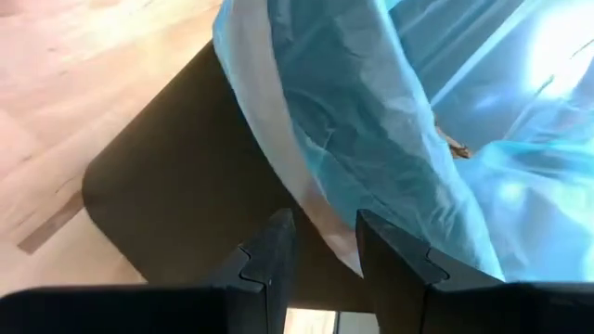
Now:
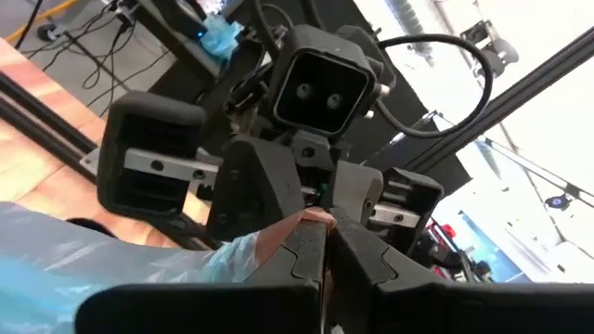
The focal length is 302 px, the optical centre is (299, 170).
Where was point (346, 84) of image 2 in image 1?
out of view
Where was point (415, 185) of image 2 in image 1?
out of view
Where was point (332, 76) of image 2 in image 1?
out of view
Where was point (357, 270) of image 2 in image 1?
on the gripper
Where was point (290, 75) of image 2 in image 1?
out of view
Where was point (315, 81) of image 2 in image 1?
out of view
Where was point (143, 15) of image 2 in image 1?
out of view
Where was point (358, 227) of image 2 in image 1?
on the gripper
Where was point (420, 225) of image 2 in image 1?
out of view
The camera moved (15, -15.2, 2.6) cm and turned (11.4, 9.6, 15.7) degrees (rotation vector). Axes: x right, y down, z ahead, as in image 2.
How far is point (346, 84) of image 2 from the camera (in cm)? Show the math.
Same point in image 1: out of view, so can't triangulate
Depth by eye ≈ 16.5 cm
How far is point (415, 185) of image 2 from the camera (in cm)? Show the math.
Same point in image 1: out of view, so can't triangulate
Depth by eye ≈ 18.9 cm
